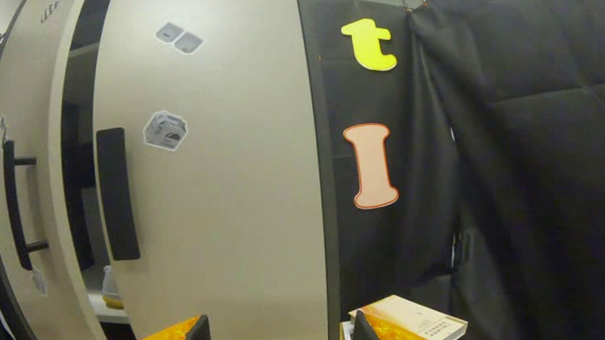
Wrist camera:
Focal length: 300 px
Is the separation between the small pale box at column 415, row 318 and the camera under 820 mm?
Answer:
yes
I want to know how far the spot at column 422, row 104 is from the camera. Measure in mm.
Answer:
996 mm
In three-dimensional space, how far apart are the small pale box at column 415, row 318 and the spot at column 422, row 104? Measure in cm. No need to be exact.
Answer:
82 cm
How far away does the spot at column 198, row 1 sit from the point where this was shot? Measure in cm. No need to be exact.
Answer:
28 cm
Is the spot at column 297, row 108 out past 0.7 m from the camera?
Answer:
no
